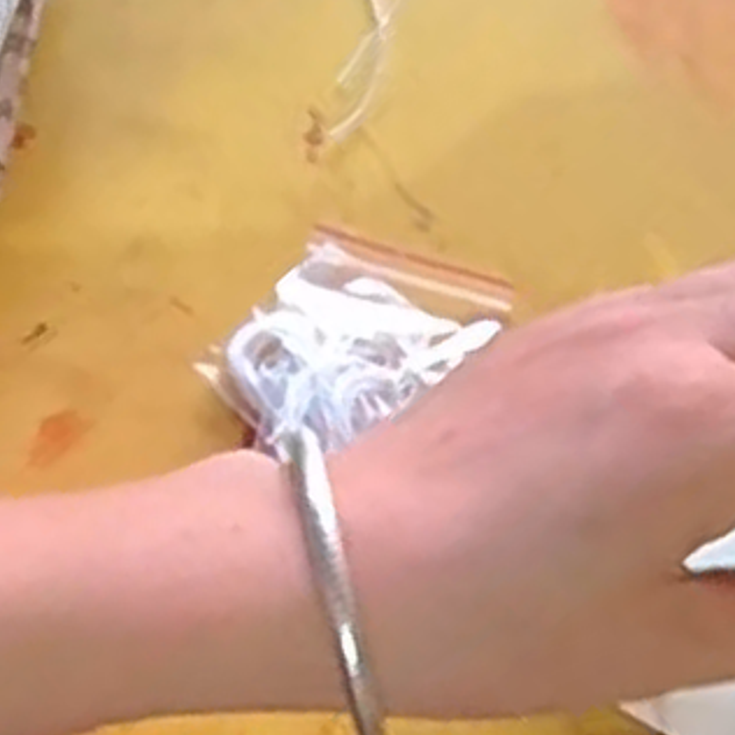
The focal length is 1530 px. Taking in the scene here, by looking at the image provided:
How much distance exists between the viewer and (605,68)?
18.46 inches

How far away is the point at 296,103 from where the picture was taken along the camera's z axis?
457mm

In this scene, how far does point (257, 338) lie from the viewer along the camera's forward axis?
1.384ft

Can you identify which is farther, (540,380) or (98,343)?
(98,343)

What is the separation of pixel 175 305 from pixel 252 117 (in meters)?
0.065

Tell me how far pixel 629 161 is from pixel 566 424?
175 mm

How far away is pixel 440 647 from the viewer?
0.295 metres

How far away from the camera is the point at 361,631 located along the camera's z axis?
29.3cm

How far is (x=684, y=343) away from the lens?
30.5 centimetres

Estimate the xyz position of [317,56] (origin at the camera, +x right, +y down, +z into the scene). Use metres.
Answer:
(-0.015, -0.094, 0.462)

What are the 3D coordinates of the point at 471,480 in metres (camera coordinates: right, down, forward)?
(0.020, 0.022, 0.299)

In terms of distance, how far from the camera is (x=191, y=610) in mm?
290

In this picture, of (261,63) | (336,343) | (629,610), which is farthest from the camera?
(261,63)

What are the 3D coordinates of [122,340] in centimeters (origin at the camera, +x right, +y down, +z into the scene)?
(-6.9, -0.7, 42.5)

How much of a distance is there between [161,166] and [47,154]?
0.034 meters

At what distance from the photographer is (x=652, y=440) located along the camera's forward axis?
0.955ft

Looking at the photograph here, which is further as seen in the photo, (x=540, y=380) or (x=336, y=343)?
(x=336, y=343)

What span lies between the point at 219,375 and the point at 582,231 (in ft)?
0.370

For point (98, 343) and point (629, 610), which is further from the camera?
point (98, 343)

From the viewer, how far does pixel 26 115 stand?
452 millimetres

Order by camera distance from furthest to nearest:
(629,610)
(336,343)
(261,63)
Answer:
(261,63) > (336,343) > (629,610)

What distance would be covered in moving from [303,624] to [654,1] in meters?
0.268

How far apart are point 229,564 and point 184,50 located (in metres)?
0.220
